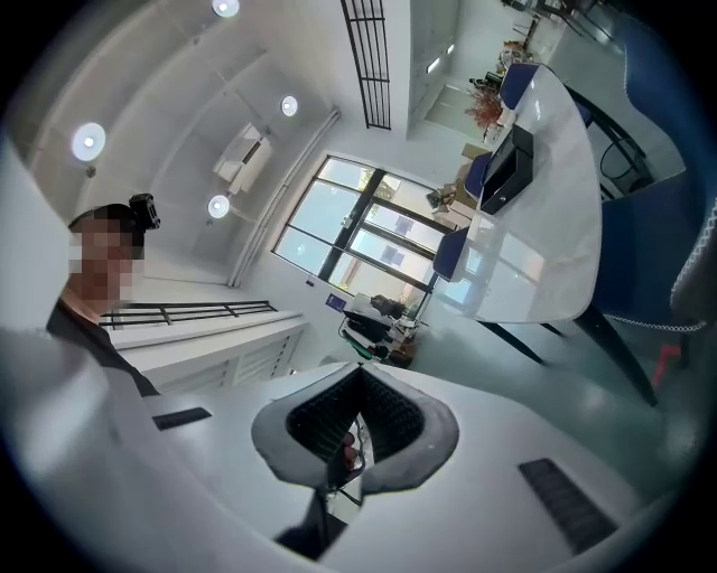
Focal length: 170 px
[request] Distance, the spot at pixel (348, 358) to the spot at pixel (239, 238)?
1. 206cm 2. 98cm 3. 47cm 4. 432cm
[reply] 4.
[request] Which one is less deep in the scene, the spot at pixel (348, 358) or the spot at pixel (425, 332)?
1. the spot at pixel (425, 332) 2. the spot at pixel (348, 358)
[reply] 1.
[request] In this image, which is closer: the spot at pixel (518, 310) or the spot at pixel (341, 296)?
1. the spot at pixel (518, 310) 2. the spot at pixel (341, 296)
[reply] 1.
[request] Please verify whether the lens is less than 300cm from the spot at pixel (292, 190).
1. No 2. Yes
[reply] 1.
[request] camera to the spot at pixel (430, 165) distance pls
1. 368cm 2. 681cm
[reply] 1.
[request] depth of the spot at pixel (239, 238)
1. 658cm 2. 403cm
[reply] 2.
